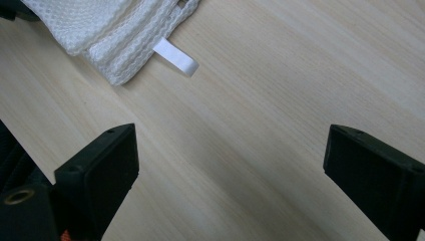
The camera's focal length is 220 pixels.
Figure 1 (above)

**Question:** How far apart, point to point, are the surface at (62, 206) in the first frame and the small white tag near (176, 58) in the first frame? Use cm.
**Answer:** 11.4 centimetres.

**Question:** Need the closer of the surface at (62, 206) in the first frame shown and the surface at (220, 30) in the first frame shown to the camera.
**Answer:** The surface at (62, 206) in the first frame shown.

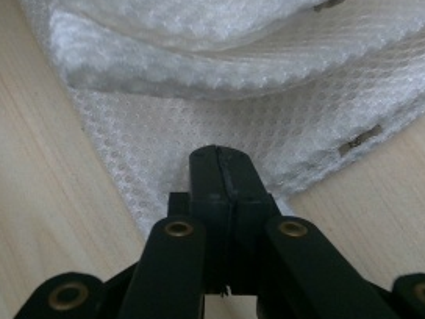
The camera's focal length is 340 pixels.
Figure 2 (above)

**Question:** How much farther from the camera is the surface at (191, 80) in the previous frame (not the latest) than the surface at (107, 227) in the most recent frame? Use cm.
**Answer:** 3.2 centimetres.

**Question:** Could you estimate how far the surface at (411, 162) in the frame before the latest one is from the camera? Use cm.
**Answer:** 6.2 centimetres.

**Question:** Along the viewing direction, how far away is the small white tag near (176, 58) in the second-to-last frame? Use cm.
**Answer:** 15.0 centimetres.

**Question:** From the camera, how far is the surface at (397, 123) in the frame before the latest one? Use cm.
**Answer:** 12.2 centimetres.

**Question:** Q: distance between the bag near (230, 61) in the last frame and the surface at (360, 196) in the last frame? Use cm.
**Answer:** 6.1 centimetres.

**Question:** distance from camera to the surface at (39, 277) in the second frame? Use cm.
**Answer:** 11.4 centimetres.

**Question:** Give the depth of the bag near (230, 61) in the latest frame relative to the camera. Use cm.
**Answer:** 10.1 centimetres.

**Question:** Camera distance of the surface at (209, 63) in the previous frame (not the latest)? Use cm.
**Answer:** 14.6 centimetres.

